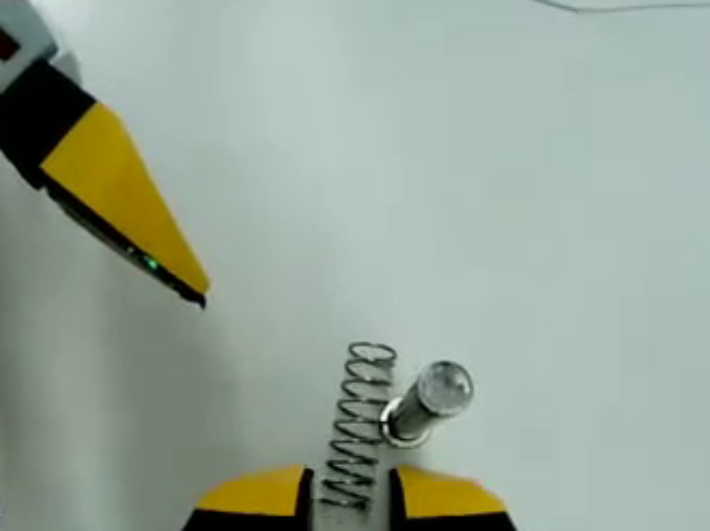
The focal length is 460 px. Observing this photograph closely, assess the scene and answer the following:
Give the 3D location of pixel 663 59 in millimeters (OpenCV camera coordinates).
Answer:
(222, -147, 246)

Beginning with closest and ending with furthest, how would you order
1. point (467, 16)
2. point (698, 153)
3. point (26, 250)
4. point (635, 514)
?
point (635, 514)
point (26, 250)
point (698, 153)
point (467, 16)

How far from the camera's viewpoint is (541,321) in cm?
15.3

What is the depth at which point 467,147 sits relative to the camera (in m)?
0.189

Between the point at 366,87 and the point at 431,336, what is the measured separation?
123mm

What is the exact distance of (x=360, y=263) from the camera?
161 mm

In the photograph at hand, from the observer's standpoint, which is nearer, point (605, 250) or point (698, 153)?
point (605, 250)

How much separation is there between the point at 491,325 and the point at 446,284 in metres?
0.022

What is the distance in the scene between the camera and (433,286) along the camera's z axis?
15.8 centimetres

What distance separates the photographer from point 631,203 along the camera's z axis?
0.594 feet

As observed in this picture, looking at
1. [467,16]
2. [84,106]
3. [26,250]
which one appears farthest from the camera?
[467,16]

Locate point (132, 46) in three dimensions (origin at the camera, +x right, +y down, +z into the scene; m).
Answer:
(-0.130, -0.127, 0.220)

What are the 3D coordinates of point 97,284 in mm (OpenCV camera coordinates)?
(-96, 8, 151)

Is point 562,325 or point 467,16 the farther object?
point 467,16

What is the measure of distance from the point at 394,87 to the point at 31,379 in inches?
7.91

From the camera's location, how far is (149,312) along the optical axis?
0.148 meters

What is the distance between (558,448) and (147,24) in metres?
0.302

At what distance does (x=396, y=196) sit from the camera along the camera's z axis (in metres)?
0.175

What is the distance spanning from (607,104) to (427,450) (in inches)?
8.05

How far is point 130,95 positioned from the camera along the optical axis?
0.199 metres

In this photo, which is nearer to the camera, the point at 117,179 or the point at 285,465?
the point at 117,179

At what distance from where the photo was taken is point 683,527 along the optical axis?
0.115m

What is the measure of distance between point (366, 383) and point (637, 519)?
0.363 feet
